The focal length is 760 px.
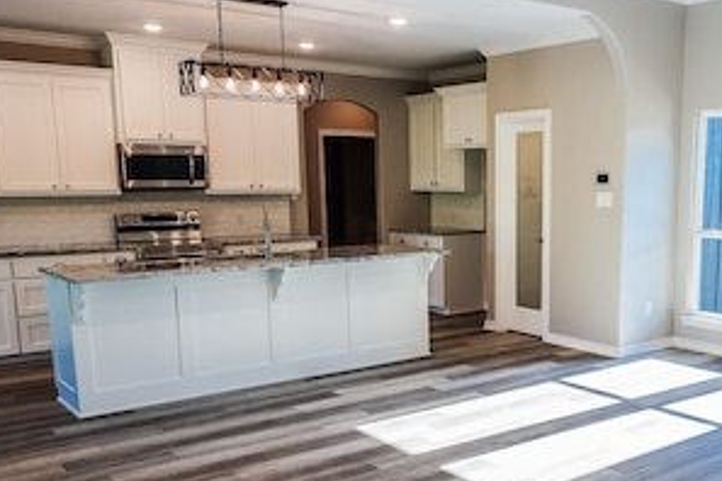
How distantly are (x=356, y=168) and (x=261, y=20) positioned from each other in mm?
3759

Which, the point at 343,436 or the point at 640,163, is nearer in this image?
the point at 343,436

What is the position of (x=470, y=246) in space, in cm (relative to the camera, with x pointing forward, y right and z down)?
(844, 123, 7)

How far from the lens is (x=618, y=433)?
165 inches

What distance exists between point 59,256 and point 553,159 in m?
4.28

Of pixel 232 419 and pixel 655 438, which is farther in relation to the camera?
pixel 232 419

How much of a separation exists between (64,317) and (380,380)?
210 cm

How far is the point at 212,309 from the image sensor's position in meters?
5.52

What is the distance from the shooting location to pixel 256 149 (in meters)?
8.05

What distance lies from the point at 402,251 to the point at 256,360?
4.70 feet

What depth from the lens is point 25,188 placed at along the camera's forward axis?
23.6ft

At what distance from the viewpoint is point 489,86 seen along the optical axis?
24.2 feet

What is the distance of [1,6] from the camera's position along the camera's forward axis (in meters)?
6.36

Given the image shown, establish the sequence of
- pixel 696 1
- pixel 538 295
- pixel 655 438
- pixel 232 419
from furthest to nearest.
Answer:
pixel 538 295
pixel 696 1
pixel 232 419
pixel 655 438

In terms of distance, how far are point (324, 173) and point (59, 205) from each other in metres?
3.21

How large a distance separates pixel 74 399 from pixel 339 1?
10.4 feet

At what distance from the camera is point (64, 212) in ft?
24.9

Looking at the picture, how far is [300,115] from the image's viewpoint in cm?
856

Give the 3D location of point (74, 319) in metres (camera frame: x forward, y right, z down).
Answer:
(5.14, -1.72, 0.51)

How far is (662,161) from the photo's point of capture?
6.14 metres

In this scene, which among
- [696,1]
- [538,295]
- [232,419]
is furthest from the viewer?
[538,295]

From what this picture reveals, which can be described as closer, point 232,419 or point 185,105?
point 232,419

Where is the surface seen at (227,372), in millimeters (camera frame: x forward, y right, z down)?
(5574, -903, 946)
